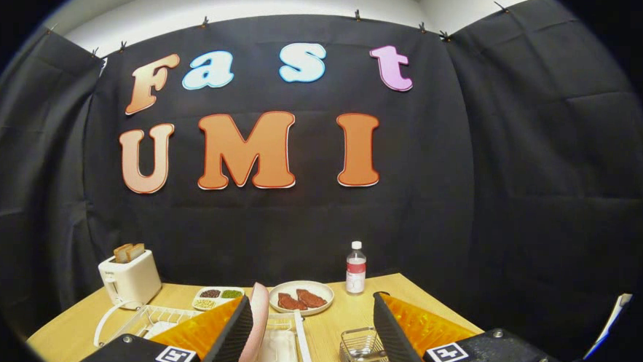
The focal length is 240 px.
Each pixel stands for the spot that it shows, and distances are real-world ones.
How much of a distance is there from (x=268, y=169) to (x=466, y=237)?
0.812m

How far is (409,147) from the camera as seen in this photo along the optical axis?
852mm

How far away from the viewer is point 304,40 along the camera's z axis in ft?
2.709

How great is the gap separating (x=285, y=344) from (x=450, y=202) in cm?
78.3

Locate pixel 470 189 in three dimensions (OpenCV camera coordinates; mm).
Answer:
(590, 25, 811)

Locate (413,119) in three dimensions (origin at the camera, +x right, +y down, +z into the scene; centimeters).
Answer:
(35.9, -28.3, 86.0)

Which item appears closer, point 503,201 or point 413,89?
point 503,201

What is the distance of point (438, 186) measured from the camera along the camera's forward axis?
0.833 metres

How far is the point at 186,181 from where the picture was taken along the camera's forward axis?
2.449 feet

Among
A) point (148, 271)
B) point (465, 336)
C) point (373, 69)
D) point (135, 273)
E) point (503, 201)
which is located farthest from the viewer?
point (373, 69)

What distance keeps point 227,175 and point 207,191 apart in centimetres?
9.7

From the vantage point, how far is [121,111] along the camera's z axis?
0.711 m

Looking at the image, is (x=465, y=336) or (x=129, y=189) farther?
(x=129, y=189)

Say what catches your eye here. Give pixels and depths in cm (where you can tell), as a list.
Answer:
- water bottle (356,268)
- small wire basket (363,354)
- white toaster (129,278): 42.1 cm
- pink plate (257,326)

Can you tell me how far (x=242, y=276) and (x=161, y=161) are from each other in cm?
57.2

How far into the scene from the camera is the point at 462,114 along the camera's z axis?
835 mm

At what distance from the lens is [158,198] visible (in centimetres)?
73.2

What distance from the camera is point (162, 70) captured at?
74.2 cm
